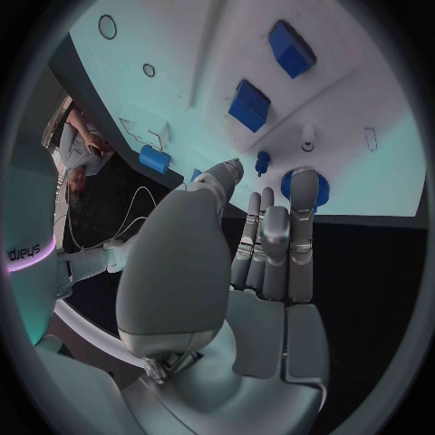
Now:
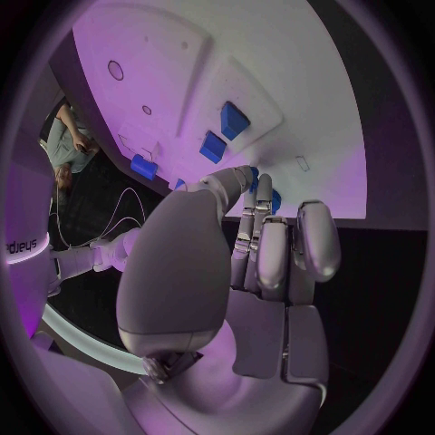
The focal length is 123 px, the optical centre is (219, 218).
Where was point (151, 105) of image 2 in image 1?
[155, 61]
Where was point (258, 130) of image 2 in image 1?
[325, 77]
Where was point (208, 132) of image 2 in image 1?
[242, 83]
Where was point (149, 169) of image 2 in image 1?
[160, 160]
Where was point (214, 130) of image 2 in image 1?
[252, 77]
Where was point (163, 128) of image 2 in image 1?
[172, 93]
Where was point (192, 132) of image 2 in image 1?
[215, 89]
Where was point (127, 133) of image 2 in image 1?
[129, 115]
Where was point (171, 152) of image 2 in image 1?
[185, 134]
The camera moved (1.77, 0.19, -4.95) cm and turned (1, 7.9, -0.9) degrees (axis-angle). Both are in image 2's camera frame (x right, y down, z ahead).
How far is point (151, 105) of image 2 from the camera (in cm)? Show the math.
Same point in image 1: (155, 61)
Lens distortion: too large to triangulate
Depth by eye ≈ 9.8 cm
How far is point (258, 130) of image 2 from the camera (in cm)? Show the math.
Same point in image 1: (325, 77)
Lens distortion: too large to triangulate
Depth by eye ≈ 8.8 cm
